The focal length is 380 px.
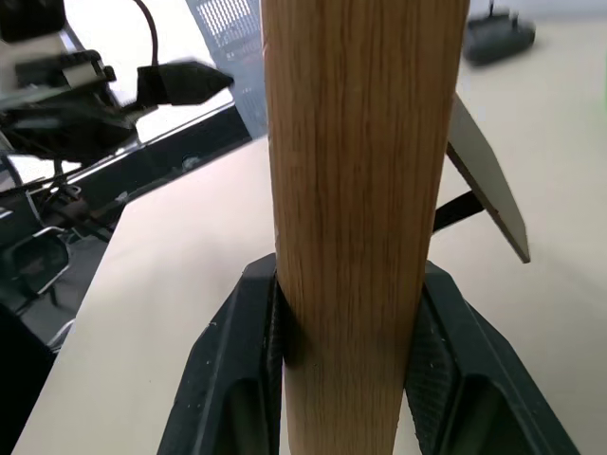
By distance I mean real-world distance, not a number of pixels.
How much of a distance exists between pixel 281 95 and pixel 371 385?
62 millimetres

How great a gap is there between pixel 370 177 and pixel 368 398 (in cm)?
5.2

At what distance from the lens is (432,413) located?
2.58 inches

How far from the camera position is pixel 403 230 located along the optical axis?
0.065 m

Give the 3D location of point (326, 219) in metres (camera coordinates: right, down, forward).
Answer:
(0.005, -0.001, 0.064)

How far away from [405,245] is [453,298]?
1.6cm

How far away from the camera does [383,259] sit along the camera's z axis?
0.066 meters

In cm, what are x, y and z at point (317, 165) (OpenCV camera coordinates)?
(0.3, -1.0, 6.2)

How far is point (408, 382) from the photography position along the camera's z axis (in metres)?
0.082

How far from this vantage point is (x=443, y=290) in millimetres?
73

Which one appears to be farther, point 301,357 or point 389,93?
point 301,357

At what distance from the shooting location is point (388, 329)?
7.3cm

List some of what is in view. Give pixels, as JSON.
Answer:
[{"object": "thin dark triangular stand", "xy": [484, 189]}]

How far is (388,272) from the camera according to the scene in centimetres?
6.7

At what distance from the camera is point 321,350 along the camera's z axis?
7.6 centimetres

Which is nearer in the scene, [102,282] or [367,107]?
[367,107]
